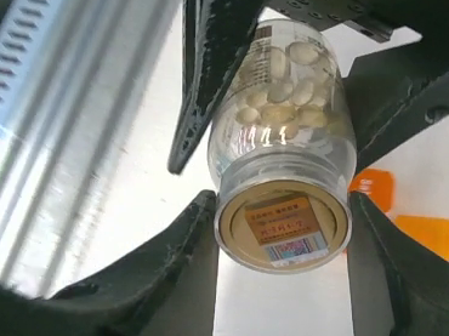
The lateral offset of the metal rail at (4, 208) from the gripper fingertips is 7.9 inches to the left.
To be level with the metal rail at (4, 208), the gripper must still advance 3.7 inches.
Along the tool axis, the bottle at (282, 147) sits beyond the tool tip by 0.2 inches.
